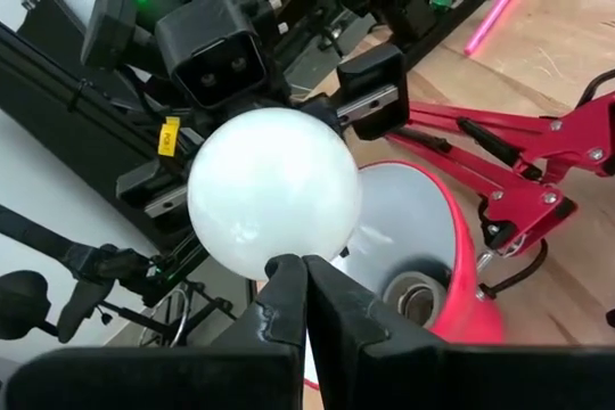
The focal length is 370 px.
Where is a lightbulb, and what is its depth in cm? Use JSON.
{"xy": [272, 180], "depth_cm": 12.4}
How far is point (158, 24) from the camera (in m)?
0.187
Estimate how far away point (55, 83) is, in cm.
46.3
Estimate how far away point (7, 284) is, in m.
1.817
